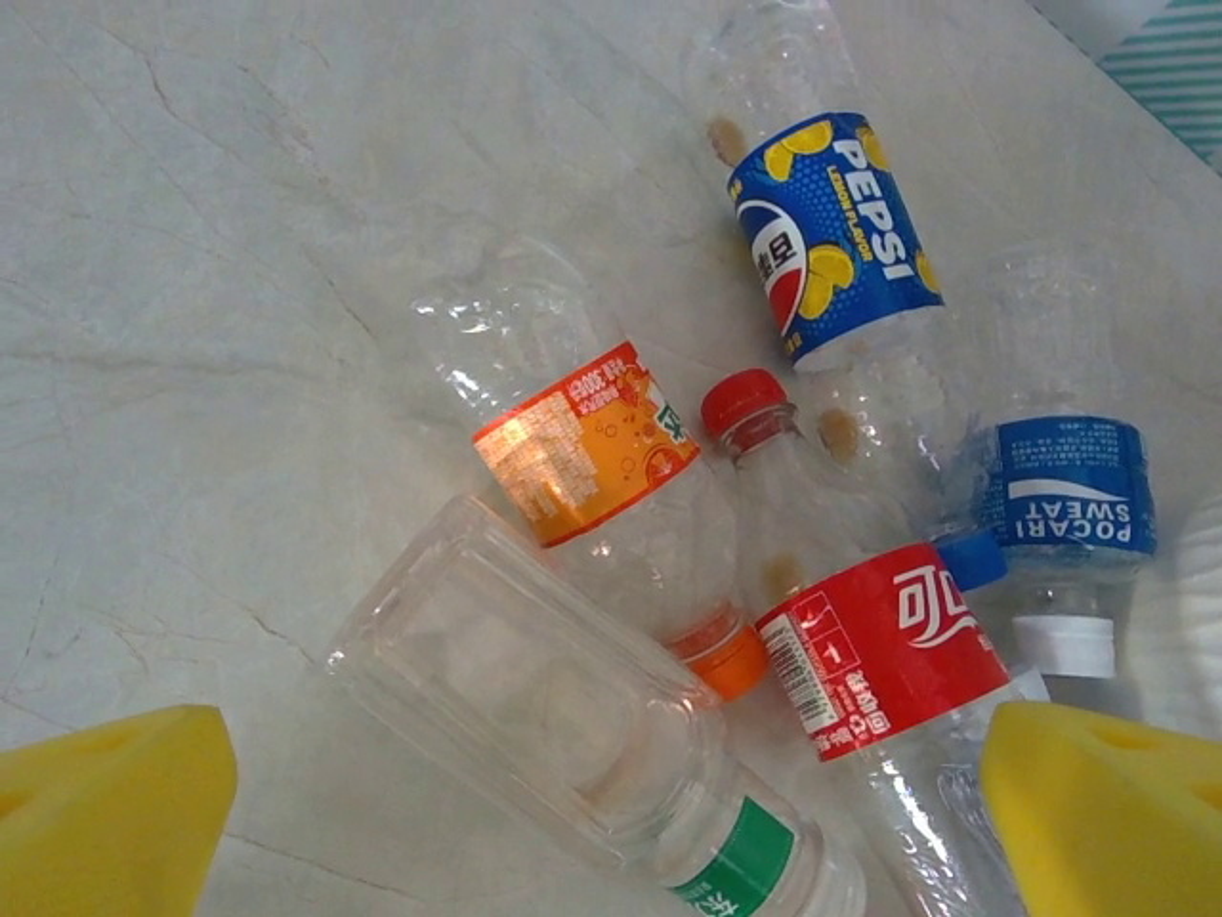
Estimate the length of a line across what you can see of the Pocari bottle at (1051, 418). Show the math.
Actual size: about 16.0 cm
Opposite edges: (1025, 248), (1091, 676)
Size in pixels = sqrt((1091 - 1025)^2 + (676 - 248)^2) = 433 px
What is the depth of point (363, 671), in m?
0.18
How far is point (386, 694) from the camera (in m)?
0.18
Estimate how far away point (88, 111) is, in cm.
24.6
